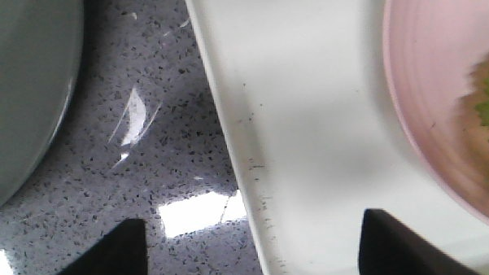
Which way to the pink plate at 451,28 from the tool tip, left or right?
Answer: Relative to my fingers, the pink plate at 451,28 is on my right.
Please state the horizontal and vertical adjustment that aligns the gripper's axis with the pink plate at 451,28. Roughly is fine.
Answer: To center the pink plate at 451,28 on the tool axis, the gripper moves 4 in to the right and 2 in up.
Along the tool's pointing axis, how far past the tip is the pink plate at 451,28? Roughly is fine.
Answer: The forward distance from the fingertips along the tool axis to the pink plate at 451,28 is 4 in.
